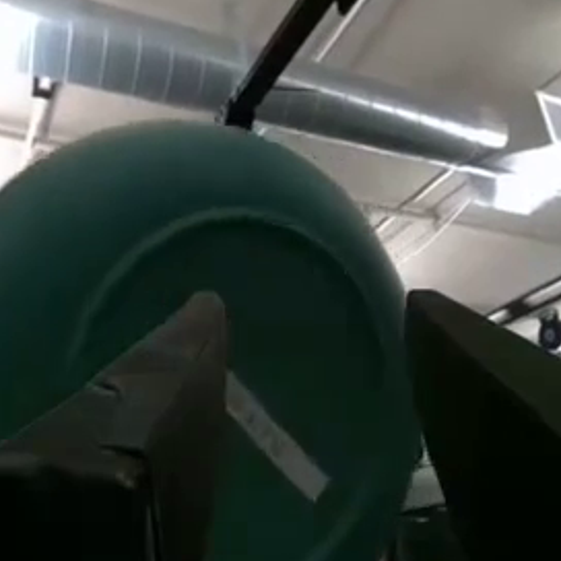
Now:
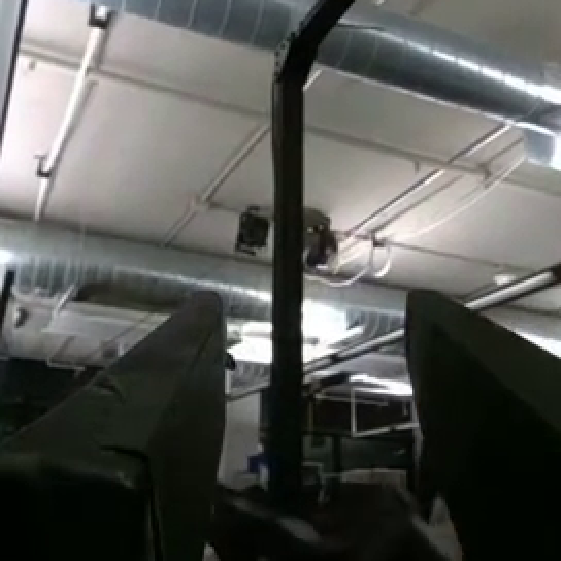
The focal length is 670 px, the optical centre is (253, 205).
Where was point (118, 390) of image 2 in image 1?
on the gripper
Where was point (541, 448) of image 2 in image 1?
on the gripper
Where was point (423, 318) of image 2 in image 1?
on the gripper
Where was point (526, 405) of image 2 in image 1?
on the gripper
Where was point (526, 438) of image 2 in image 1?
on the gripper
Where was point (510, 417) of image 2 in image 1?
on the gripper
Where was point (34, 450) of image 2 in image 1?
on the gripper
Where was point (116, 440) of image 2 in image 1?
on the gripper
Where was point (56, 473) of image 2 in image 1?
on the gripper
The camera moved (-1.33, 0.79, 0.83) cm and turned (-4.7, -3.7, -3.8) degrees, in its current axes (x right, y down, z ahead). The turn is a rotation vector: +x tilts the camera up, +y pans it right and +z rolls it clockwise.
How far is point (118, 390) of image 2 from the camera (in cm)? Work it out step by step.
Match in image 1: it moves with the camera, so can't triangulate
Estimated depth ≈ 7.0 cm
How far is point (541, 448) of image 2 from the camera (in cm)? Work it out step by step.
Match in image 1: it moves with the camera, so can't triangulate
Estimated depth ≈ 6.5 cm
